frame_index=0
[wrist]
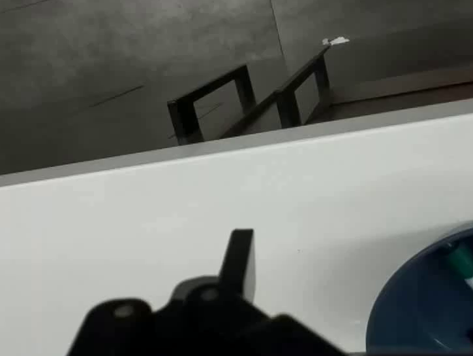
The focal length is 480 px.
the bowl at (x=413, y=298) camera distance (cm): 31.9
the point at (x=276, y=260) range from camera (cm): 36.4
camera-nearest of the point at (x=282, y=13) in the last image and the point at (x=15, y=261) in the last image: point at (x=15, y=261) in the last image
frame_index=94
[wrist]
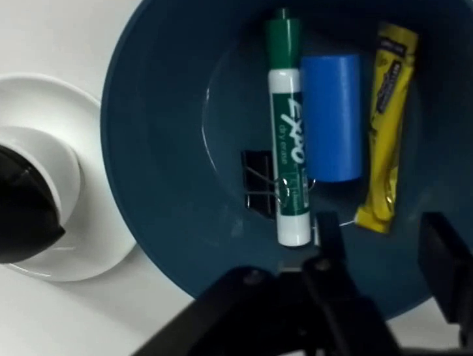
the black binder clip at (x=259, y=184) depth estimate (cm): 26.4
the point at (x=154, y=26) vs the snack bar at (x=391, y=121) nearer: point at (x=154, y=26)
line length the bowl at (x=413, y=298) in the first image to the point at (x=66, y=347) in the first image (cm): 33.7
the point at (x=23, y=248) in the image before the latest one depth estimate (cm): 44.7
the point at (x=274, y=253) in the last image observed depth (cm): 26.0
